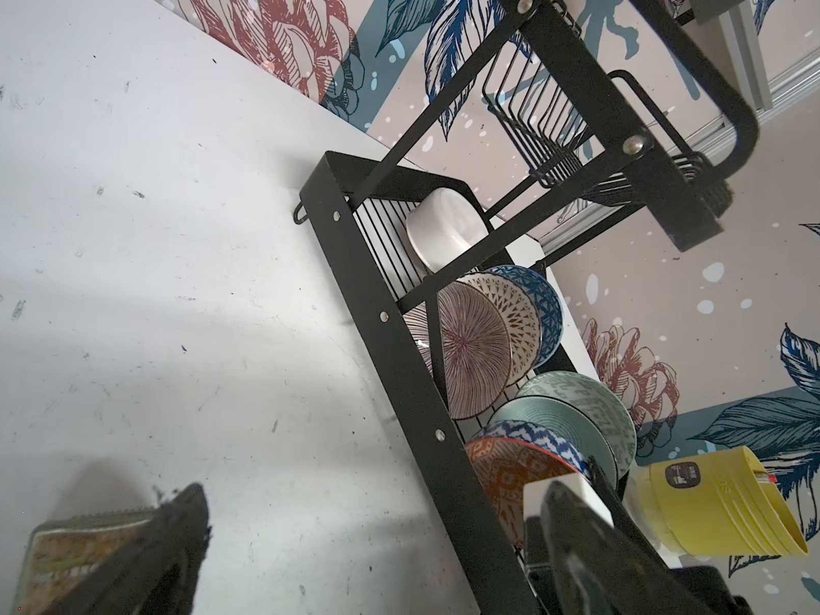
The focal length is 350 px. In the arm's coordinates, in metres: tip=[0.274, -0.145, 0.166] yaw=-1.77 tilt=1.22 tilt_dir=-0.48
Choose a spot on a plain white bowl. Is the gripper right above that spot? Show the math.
Plain white bowl: at (443, 234)
Where the gripper would land: (200, 546)
Error right in the image ≈ 0.170 m
Error up in the image ≈ 0.287 m
Image right, in the arm's axes = (cos(yaw), sin(yaw)) = (cos(-1.77), sin(-1.77)) = (-0.198, -0.980)
Image up, in the arm's axes = (-sin(yaw), cos(yaw)) = (0.980, -0.198)
Move = error right × image right + error up × image up = 0.170 × (-0.198, -0.980) + 0.287 × (0.980, -0.198) = (0.248, -0.223) m
New position = tip + move = (0.274, -0.145) + (0.248, -0.223) = (0.522, -0.368) m
Length of the move = √(0.248² + (-0.223)²) = 0.334 m
Lined up (within 0.02 m)? 0.334 ≥ 0.02, so no
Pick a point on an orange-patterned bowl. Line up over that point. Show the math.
Orange-patterned bowl: at (507, 479)
Where the gripper would land: (200, 546)
Error right in the image ≈ 0.182 m
Error up in the image ≈ 0.040 m
Image right, in the arm's axes = (cos(yaw), sin(yaw)) = (cos(-1.77), sin(-1.77)) = (-0.198, -0.980)
Image up, in the arm's axes = (-sin(yaw), cos(yaw)) = (0.980, -0.198)
Move = error right × image right + error up × image up = 0.182 × (-0.198, -0.980) + 0.040 × (0.980, -0.198) = (0.003, -0.186) m
New position = tip + move = (0.274, -0.145) + (0.003, -0.186) = (0.277, -0.331) m
Length of the move = √(0.003² + (-0.186)²) = 0.186 m
Lined up before moving (within 0.02 m)? 0.186 ≥ 0.02, so no
